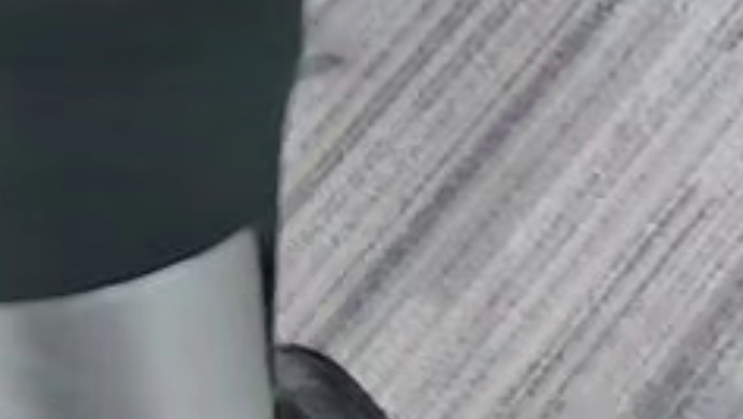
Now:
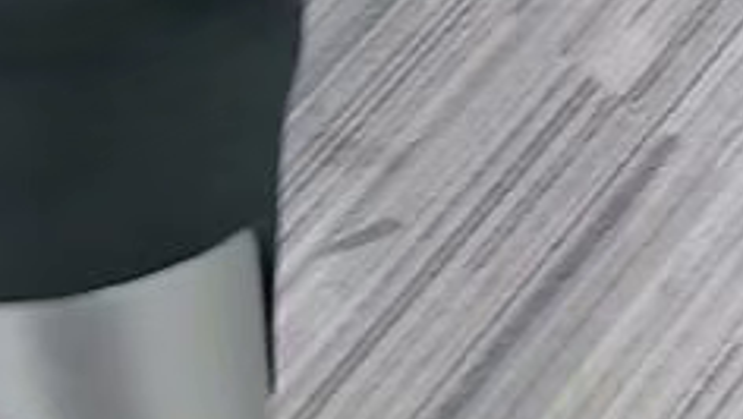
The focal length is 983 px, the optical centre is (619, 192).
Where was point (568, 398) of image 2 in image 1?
[519, 240]
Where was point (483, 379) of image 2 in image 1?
[432, 220]
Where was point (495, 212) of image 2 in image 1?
[442, 49]
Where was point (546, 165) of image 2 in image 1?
out of view
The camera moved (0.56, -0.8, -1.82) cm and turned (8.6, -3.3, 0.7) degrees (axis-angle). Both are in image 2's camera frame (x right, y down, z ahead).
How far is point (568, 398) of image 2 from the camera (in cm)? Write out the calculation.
In image 1: (519, 240)
Lens distortion: small
Corrected for the turn = (519, 240) rotated by (-8.6, 3.3, -0.7) degrees = (576, 391)
Shift in x = 576 - 568 = 8 px, too small to triangulate
Depth: about 61.5 cm
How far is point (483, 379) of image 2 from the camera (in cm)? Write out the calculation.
In image 1: (432, 220)
Lens distortion: small
Corrected for the turn = (432, 220) rotated by (-8.6, 3.3, -0.7) degrees = (489, 370)
Shift in y = 370 - 379 = -9 px, too small to triangulate
Depth: about 61.5 cm
